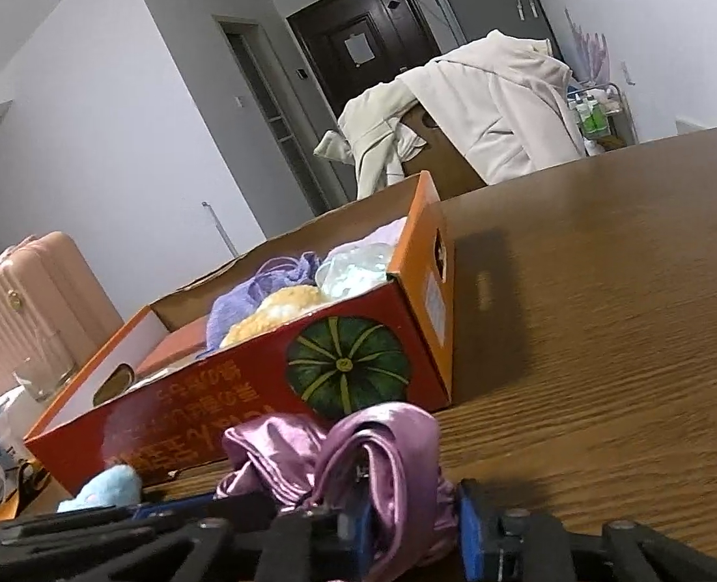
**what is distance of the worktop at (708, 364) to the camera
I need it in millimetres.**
160 millimetres

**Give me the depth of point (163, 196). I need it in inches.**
112.2 inches

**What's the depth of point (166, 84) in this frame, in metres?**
2.535 metres

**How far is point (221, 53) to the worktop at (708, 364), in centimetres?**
351.1 centimetres

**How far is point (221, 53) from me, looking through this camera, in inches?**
118.5 inches

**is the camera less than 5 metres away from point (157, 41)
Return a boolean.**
True

